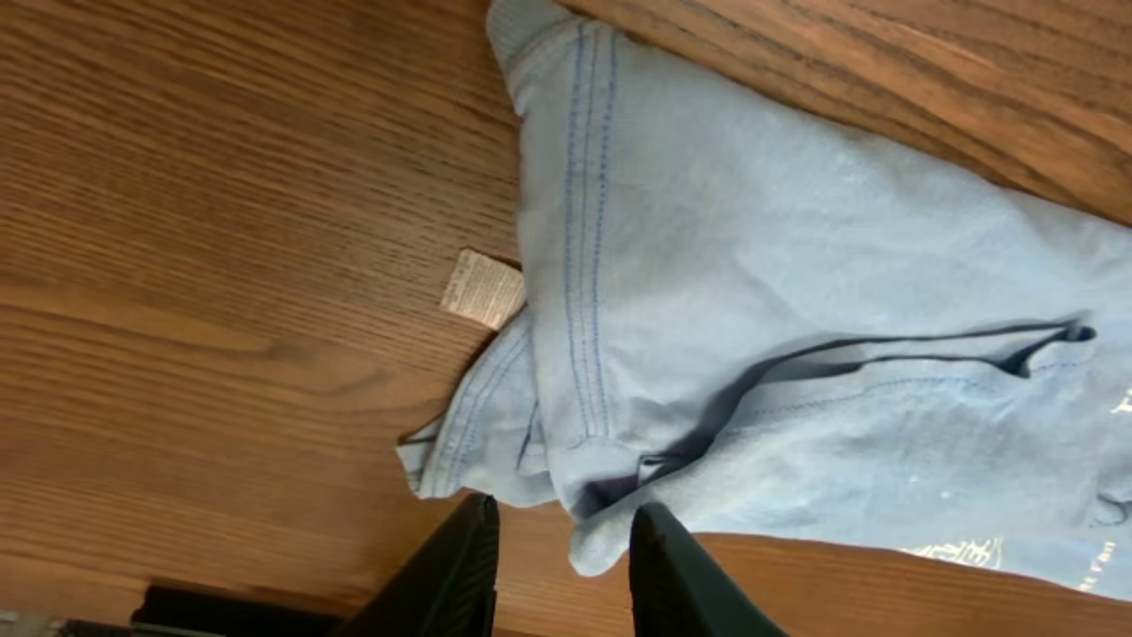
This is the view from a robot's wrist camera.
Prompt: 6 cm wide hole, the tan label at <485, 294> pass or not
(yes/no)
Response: Yes

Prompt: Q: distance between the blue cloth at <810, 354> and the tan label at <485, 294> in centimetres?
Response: 11.5 cm

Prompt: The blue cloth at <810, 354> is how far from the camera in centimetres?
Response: 20.0 cm

